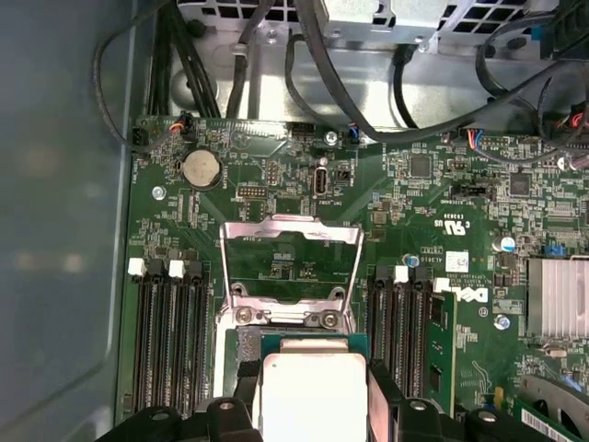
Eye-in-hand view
Question: distance from the round coin battery @ (198, 168) to the green motherboard @ (415, 197) in cm?
Answer: A straight line from the round coin battery to the green motherboard would be 12.2 centimetres long.

Question: In this image, which is closer: the round coin battery or the cpu?
Answer: Looking at the round coin battery and the cpu, the camera sits closer to the cpu.

Question: The round coin battery — how wide is it in reality in cm?
Answer: The round coin battery measures 2.3 centimetres across.

